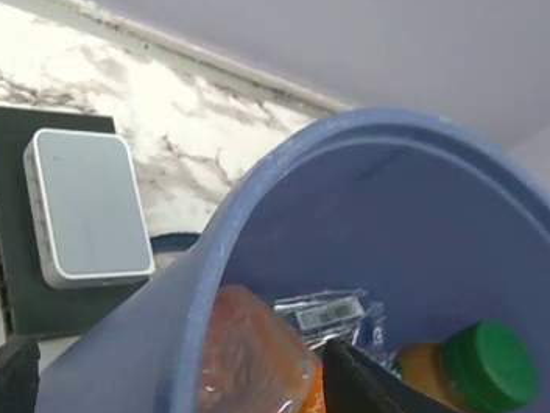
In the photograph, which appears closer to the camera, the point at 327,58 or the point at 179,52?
the point at 179,52

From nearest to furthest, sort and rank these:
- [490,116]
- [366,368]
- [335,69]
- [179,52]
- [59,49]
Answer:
[366,368], [59,49], [179,52], [335,69], [490,116]

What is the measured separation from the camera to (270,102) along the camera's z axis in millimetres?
627

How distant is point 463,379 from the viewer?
270mm

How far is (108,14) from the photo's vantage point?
540 mm

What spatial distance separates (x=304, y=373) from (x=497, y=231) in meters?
0.13

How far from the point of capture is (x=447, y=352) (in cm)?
28.0

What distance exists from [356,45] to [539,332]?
1.364 feet

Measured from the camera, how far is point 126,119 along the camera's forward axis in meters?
0.50

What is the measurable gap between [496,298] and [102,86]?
0.35 metres

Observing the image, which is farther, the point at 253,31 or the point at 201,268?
the point at 253,31

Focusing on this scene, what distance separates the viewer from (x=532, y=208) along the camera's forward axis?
0.27 metres

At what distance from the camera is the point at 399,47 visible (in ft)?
2.13

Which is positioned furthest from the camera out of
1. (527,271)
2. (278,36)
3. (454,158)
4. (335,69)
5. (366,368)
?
(335,69)

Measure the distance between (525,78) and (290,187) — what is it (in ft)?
1.91

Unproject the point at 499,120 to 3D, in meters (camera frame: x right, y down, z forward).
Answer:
(0.272, -0.102, 0.794)

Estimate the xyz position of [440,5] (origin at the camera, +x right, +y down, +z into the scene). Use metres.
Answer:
(0.150, -0.183, 0.605)

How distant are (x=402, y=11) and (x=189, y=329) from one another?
0.54 m

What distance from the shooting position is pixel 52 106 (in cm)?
46.0

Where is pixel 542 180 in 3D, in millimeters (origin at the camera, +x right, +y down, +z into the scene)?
(331, -30, 805)

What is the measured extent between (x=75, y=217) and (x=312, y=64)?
1.163 feet

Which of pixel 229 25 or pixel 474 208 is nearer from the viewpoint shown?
pixel 474 208

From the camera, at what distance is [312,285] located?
0.30 metres
